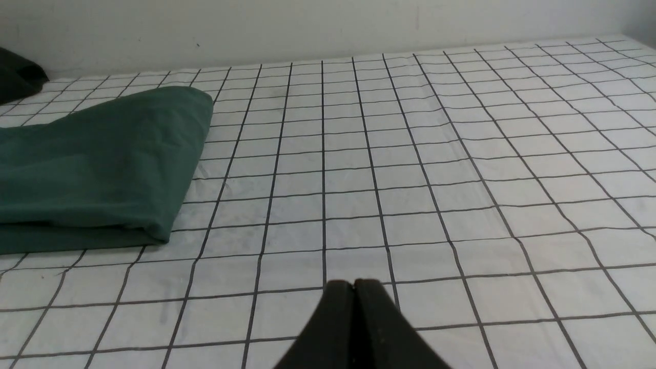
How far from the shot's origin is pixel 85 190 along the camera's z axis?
404 mm

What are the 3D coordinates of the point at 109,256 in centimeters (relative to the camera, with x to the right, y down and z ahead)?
(-18.1, 5.0, 37.1)

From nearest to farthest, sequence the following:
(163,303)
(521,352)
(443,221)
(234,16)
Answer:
(521,352)
(163,303)
(443,221)
(234,16)

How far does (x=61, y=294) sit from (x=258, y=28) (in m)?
0.497

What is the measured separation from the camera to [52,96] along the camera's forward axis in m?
0.661

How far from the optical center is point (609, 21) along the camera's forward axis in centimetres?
73.4

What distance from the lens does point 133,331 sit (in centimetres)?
30.7

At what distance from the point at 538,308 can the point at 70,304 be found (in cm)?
32.1

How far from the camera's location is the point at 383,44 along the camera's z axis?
73.6 centimetres

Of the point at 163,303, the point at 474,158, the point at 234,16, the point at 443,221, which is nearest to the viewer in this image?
the point at 163,303

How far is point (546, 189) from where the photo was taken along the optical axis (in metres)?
0.410

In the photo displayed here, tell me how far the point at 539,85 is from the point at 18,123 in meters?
0.667

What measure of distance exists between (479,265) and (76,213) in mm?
312

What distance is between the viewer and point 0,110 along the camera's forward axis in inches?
24.93

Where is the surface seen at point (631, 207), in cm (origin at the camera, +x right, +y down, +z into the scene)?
(24.1, 1.2, 38.4)

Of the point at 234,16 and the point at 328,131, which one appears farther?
the point at 234,16

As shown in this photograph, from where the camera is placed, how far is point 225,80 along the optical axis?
0.679 m

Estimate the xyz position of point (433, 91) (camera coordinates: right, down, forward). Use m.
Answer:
(0.124, -0.132, 0.604)

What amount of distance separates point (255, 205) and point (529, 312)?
0.237 meters

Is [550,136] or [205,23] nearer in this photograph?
[550,136]

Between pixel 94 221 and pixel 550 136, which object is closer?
pixel 94 221

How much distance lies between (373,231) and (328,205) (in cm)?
5.4

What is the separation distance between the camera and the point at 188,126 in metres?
0.466
